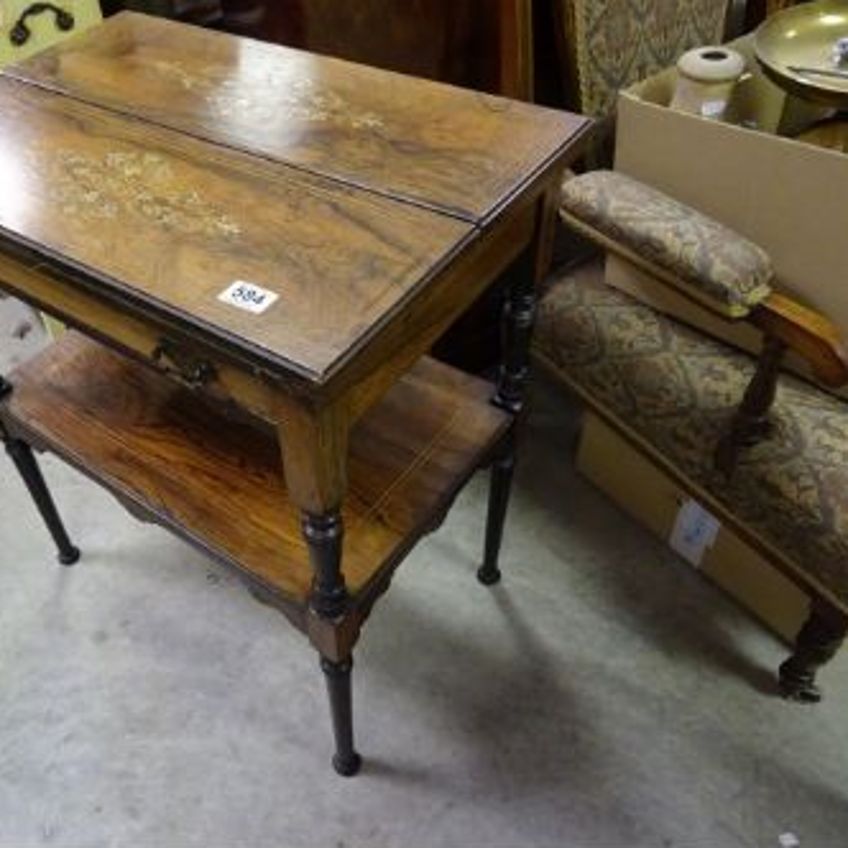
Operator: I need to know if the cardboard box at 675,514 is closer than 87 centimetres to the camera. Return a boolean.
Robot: False
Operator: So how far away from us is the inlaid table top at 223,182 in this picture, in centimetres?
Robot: Looks like 94.2 centimetres.
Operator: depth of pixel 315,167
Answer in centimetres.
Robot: Maybe 95.0 centimetres.
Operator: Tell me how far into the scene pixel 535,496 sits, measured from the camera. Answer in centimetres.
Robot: 149.9 centimetres or so.
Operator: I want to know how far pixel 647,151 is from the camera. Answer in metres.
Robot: 1.171 metres.
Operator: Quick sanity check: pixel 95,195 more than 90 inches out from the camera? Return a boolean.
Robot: False
